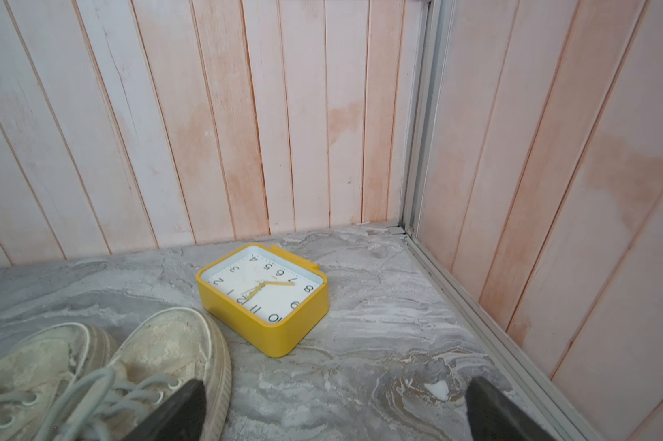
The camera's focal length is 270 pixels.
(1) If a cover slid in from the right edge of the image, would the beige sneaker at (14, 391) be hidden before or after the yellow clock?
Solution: after
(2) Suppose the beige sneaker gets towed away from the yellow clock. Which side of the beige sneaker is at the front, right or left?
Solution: left
